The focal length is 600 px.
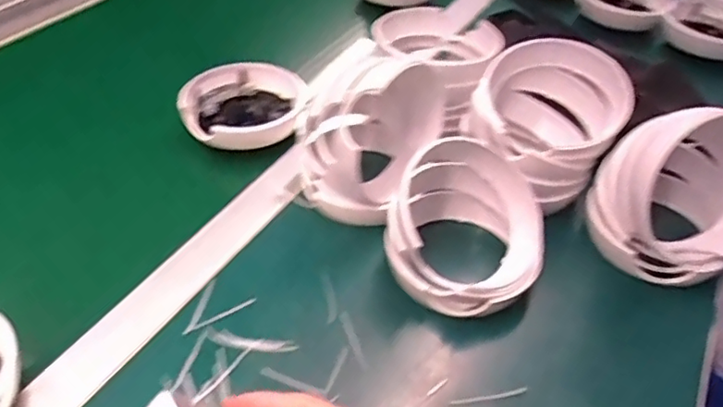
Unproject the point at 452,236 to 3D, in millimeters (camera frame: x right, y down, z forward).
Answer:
(81, 29, 533)

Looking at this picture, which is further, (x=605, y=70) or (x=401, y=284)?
(x=605, y=70)

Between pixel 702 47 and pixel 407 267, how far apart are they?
0.55 meters

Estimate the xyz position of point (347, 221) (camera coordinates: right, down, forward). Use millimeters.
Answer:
(-12, 15, 509)

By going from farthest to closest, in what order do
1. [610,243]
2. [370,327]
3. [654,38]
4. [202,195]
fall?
[654,38] → [202,195] → [610,243] → [370,327]

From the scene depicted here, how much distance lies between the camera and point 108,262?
69.2cm

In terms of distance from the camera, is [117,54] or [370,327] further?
[117,54]

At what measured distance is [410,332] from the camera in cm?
44.0

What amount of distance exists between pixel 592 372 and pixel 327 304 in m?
0.20

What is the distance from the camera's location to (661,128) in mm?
449

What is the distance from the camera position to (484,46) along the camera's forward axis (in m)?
0.57

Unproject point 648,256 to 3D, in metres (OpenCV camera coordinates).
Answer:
(0.227, 0.042, 0.472)

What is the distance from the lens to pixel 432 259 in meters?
0.55

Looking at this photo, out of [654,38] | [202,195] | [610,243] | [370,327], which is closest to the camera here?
[370,327]

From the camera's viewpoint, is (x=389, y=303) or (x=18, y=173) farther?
(x=18, y=173)

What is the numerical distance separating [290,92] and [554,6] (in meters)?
0.44

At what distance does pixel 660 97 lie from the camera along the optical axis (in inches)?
23.38

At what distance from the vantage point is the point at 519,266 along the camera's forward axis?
0.45 m

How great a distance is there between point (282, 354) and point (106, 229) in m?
0.38

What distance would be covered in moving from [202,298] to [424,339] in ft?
0.55

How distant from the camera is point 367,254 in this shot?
1.564 feet

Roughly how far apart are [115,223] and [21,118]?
0.505 feet

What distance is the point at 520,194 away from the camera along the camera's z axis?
471mm
